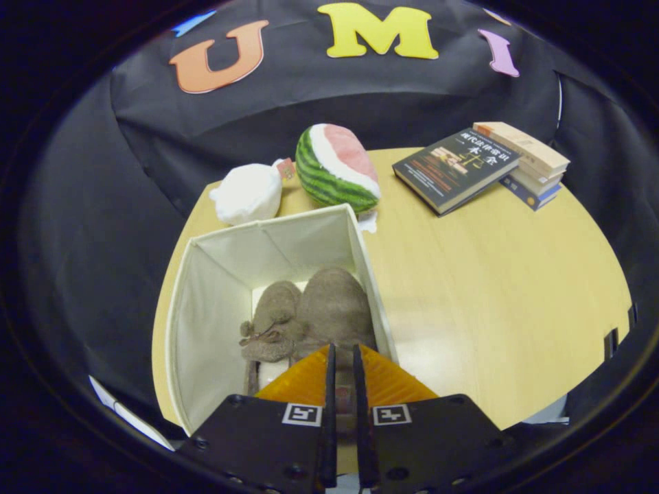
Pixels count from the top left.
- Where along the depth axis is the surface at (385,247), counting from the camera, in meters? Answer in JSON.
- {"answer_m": 0.378}
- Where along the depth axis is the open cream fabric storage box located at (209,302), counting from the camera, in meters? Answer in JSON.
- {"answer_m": 0.238}
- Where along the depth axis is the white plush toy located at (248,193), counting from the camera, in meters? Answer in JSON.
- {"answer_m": 0.381}
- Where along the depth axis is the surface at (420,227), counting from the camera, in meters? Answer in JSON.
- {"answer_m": 0.391}
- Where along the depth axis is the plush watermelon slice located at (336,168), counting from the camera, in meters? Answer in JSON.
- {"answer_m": 0.349}
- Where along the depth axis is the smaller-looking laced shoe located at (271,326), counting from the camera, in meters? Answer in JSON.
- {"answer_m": 0.275}
